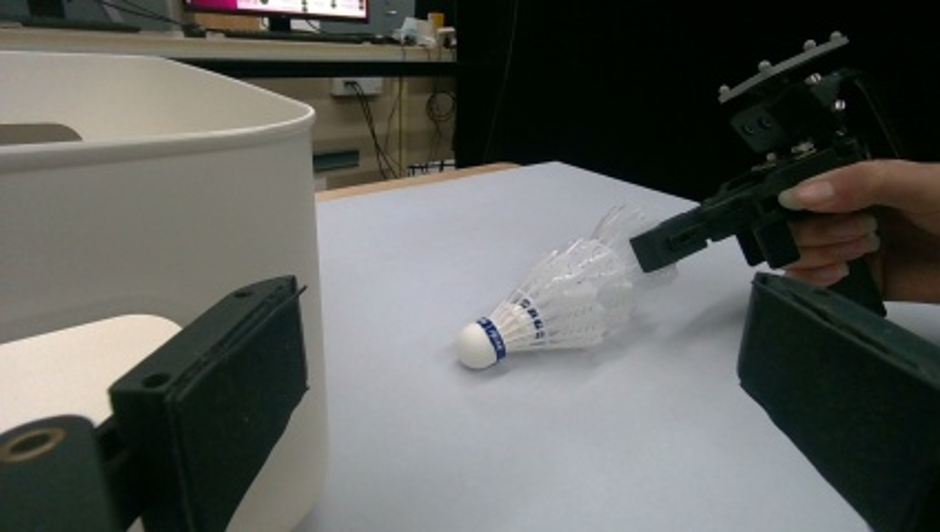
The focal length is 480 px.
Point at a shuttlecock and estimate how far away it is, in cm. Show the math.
Pixel: (559, 304)
Edge pixels: (539, 263), (597, 344)
Size in the image = √((597 - 539)² + (344 - 263)²) = 100 px
True size ≈ 5.8 cm
Distance from the camera = focal length · true size / size in the image = 480 · 5.8 / 100 = 27.8 cm
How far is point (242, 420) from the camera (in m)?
0.07
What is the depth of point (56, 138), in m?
0.27
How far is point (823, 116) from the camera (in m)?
0.27
